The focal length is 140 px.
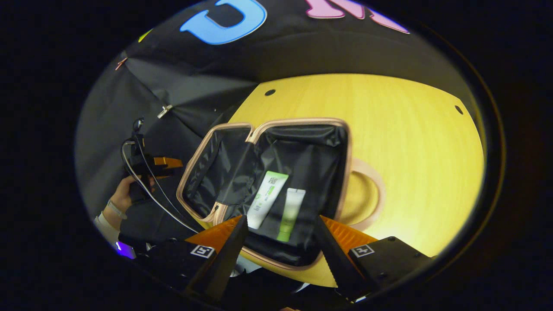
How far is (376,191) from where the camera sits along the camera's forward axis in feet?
0.689

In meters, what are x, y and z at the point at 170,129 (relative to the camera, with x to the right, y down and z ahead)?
(-0.594, -0.186, 0.579)

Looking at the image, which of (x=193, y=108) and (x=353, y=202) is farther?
(x=193, y=108)

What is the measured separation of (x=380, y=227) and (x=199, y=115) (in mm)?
900

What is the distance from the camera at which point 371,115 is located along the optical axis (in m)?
0.292

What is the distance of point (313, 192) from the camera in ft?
0.832

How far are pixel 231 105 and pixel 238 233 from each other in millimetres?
760

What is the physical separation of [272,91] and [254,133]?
331 mm

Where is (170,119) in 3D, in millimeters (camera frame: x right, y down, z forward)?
(-595, -251, 561)

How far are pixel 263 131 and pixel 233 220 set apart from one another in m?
0.276

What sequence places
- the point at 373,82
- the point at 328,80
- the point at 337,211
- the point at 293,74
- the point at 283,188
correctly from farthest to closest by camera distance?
the point at 293,74
the point at 328,80
the point at 373,82
the point at 283,188
the point at 337,211

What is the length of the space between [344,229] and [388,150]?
0.252 m

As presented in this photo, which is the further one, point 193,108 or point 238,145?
point 193,108

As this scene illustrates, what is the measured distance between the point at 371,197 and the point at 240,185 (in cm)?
27.5

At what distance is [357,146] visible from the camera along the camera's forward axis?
0.278 metres

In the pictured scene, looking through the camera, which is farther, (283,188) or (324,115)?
(324,115)

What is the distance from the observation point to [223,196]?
0.260 metres

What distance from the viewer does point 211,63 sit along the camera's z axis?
43.6cm

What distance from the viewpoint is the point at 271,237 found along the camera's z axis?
23.5 centimetres

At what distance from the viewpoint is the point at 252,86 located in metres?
0.658

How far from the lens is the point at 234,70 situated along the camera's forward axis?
511 mm

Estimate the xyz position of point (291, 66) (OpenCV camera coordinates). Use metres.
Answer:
(0.058, -0.441, 0.450)

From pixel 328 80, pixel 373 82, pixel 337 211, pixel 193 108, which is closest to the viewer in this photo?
pixel 337 211
